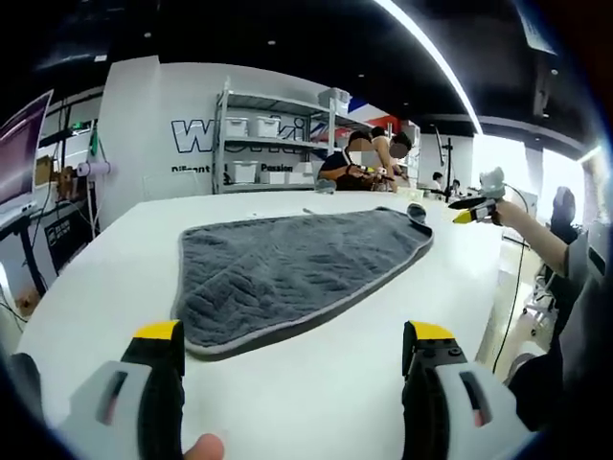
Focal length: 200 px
**What's the camera depth reading for the grey towel at [296, 268]?
A) 18.0 centimetres
B) 26.2 centimetres
C) 12.3 centimetres
D) 8.4 centimetres**
B

**Tell me how far it is between the grey towel at [296, 268] and the spot at pixel [184, 271].
A) 29.0 centimetres
B) 57.3 centimetres
C) 14.7 centimetres
D) 113.3 centimetres**
C

**How far does the spot at pixel [278, 112] lie from the point of view of this shot?
A) 475.0 centimetres
B) 304.5 centimetres**
B

**The spot at pixel [355, 197] is less than 150 centimetres from camera, true?
A) Yes
B) No**
A

**depth from camera for the spot at pixel [170, 354]
A) 11.3 centimetres
B) 19.8 centimetres
C) 6.4 centimetres**
C

**Estimate the distance that separates the spot at pixel [170, 354] and the spot at pixel [355, 197].
A) 121.8 centimetres
B) 195.6 centimetres**
A

**Please give distance of the spot at pixel [278, 112] from the spot at pixel [314, 122].
A) 87.2 centimetres
B) 45.1 centimetres
C) 326.1 centimetres
D) 168.7 centimetres**
A

